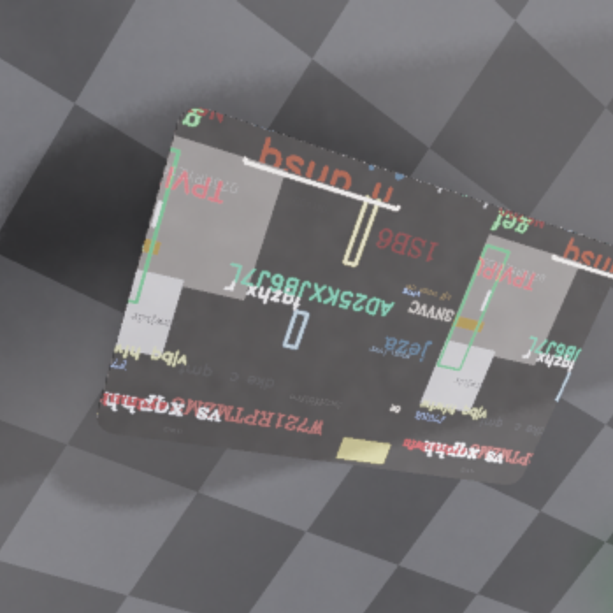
How far does the card sit from the gripper fingertips? Report lengths in m. Reply in plain English.
Answer:
From the end effector fingertips to the card it is 0.028 m.
To center the gripper on the surface at (174, 561), go left or right? Reply in plain English.
Answer:
To bring the tool in line with the surface at (174, 561), nudge it left.
Give the vertical distance between the gripper's pointing direction and the surface at (174, 561) in the hand-mounted camera view. Report lengths in m. Reply in plain English.
Answer:
The vertical component of the surface at (174, 561)'s offset from the gripper axis, in the wrist image, is 0.040 m down.
If the gripper moves 0.07 m in the direction it points, is it still short of the surface at (424, 338), or not? Return a boolean.
Answer:
false
How far should the hand move laterally to line up with the surface at (424, 338)? Report lengths in m. Reply in plain English.
Answer:
In the left-right direction, the surface at (424, 338) is displaced from the claw by 0.013 m to the right.
What is the depth gap between the gripper fingertips and the surface at (174, 561), along the approach direction only? Report lengths in m. Reply in plain English.
Answer:
Along the tool axis, the surface at (174, 561) sits beyond the tool tip by 0.013 m.
